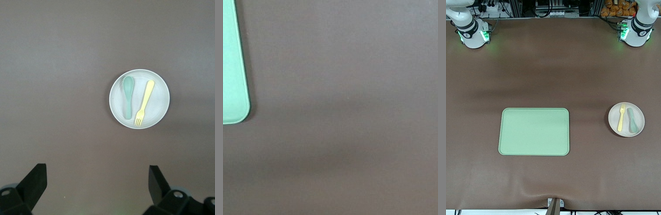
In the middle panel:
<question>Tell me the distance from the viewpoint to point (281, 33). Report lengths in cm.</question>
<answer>63.3cm</answer>
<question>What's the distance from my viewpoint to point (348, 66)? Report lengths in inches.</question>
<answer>24.6in</answer>
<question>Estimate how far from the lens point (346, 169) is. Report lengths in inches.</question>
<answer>26.0in</answer>
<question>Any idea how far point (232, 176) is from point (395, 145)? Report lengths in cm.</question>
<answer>32.6cm</answer>
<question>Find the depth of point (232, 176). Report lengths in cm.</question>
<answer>69.8cm</answer>
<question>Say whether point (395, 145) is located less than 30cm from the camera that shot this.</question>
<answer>No</answer>
